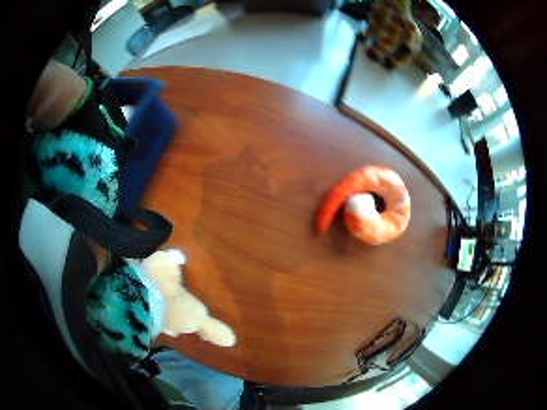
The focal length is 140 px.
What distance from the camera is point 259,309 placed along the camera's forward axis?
189 mm

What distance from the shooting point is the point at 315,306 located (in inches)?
7.56

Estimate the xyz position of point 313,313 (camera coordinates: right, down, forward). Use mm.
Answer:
(66, 177, 192)

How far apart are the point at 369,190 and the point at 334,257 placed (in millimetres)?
107

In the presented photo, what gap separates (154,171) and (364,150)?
1.136 feet

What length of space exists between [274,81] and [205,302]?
38.9cm

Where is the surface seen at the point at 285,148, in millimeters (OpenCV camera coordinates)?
(18, -79, 190)

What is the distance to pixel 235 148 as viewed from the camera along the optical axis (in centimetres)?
18.8

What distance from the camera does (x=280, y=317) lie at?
0.190 meters

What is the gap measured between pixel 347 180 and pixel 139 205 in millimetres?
326

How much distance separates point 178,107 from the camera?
0.184 meters

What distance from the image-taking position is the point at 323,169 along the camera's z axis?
192 mm

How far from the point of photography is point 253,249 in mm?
188

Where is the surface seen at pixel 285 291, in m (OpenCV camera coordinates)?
(0.018, 0.127, 0.190)

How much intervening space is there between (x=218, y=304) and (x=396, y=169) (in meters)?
0.374

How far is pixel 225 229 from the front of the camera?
187mm

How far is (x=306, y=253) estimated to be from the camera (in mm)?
191

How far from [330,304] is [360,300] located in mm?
60
